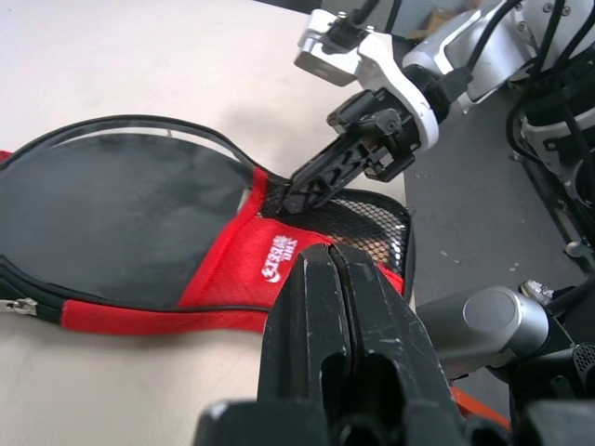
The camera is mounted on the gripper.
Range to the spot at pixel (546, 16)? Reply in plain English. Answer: It's about 23 centimeters away.
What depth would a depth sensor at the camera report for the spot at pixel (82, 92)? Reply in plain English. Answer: It's roughly 34 centimeters from the lens.
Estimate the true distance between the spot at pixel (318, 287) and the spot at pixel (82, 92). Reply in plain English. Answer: The distance is about 37 centimeters.
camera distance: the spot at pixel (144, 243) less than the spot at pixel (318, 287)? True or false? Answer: False
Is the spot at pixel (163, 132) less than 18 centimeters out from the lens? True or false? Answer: False
